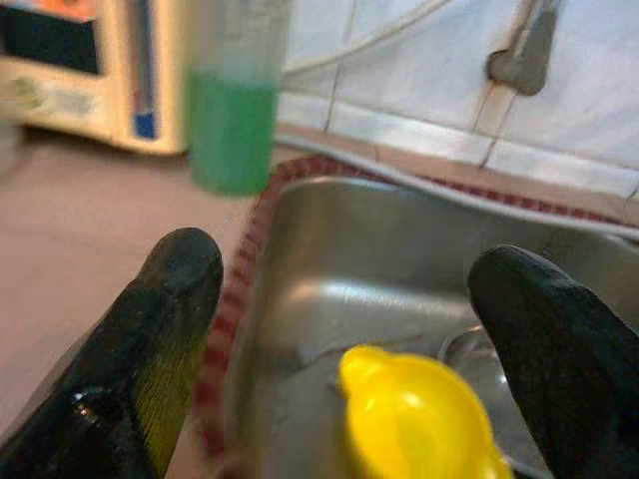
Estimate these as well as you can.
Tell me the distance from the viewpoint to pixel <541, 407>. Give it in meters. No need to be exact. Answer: about 0.07 meters
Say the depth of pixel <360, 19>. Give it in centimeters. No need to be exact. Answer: about 39 centimeters
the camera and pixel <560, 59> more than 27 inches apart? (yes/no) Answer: no
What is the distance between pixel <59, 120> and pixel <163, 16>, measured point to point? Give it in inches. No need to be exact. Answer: about 4 inches
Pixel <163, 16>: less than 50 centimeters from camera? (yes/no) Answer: yes
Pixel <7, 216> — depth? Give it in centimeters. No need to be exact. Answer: about 23 centimeters
